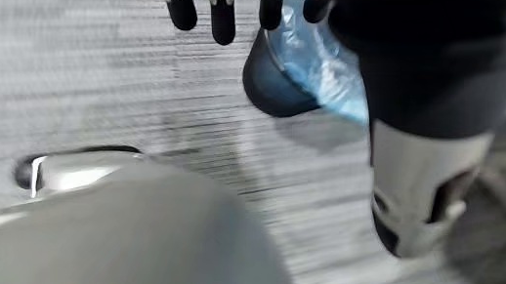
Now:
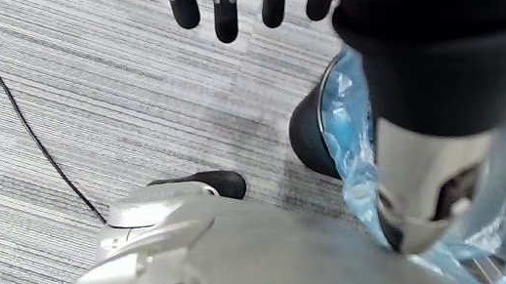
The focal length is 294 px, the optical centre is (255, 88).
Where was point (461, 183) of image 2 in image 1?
on the gripper
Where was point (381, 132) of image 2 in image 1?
on the gripper
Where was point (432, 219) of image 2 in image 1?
on the gripper
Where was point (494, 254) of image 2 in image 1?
hidden
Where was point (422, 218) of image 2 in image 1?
on the gripper
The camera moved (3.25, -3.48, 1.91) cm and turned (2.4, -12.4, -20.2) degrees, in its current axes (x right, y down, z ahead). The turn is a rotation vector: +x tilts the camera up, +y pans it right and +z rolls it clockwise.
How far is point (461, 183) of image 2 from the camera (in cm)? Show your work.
In image 1: it moves with the camera, so can't triangulate
Estimated depth ≈ 6.2 cm
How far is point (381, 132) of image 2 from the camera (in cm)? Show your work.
In image 1: it moves with the camera, so can't triangulate
Estimated depth ≈ 6.5 cm
